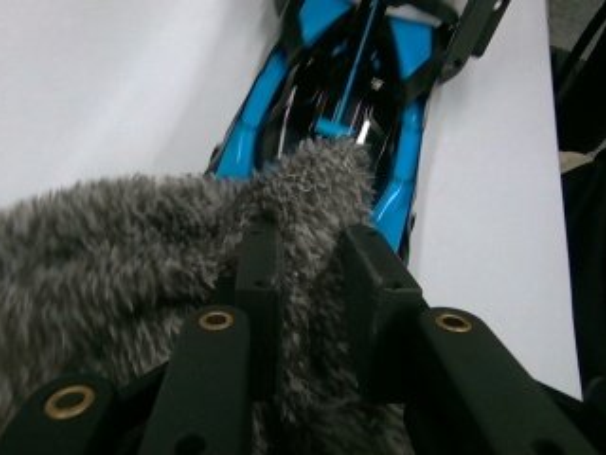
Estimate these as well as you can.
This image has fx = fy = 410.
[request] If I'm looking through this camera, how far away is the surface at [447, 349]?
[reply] 6.5 cm
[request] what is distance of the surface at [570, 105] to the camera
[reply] 44.7 cm
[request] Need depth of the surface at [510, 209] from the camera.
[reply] 17.1 cm
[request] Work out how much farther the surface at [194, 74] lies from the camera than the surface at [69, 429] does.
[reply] 12.3 cm
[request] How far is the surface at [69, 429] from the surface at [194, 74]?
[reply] 15.3 cm
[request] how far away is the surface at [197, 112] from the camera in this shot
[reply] 16.3 cm
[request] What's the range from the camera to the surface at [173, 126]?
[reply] 15.8 cm
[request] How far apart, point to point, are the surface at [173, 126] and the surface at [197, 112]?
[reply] 1.2 cm
